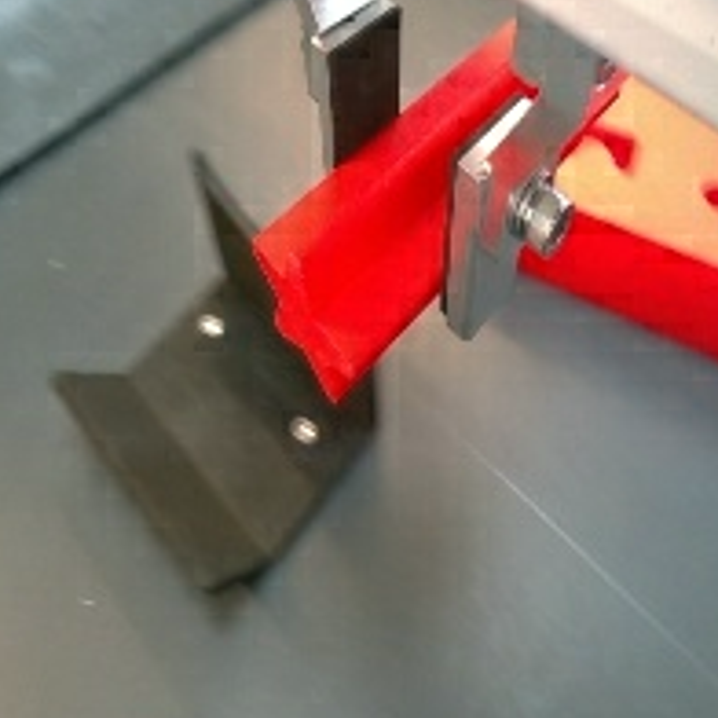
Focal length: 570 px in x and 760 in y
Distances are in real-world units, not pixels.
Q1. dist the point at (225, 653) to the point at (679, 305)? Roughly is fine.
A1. 26 cm

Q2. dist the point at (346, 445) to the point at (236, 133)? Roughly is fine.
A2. 21 cm

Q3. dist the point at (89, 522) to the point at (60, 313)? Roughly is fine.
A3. 11 cm

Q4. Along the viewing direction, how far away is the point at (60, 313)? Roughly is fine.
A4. 35 cm

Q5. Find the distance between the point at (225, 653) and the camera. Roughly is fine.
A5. 26 cm

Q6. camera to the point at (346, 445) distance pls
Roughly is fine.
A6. 29 cm

